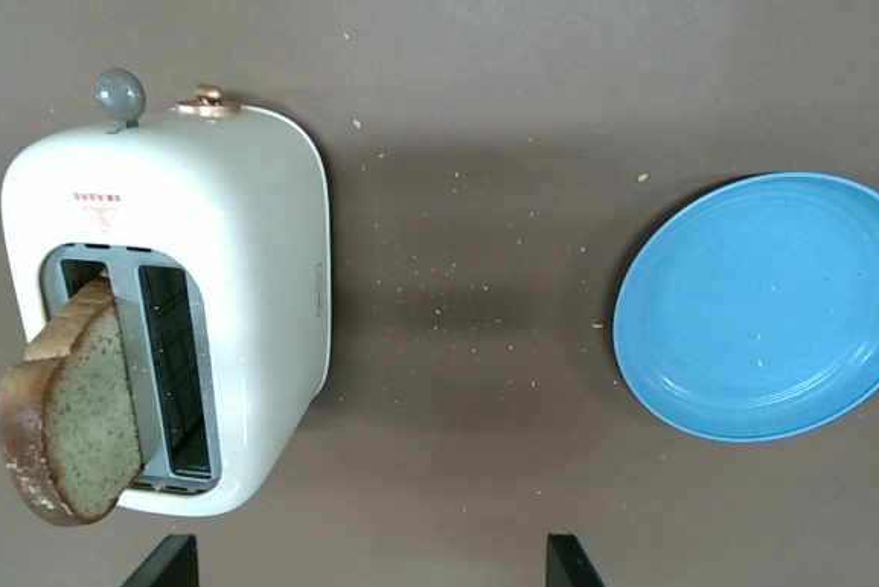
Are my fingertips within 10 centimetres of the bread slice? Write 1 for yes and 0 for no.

0

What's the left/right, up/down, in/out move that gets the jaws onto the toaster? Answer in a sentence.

The toaster is 8.9 centimetres to the left, 10.9 centimetres up and 11.7 centimetres forward.

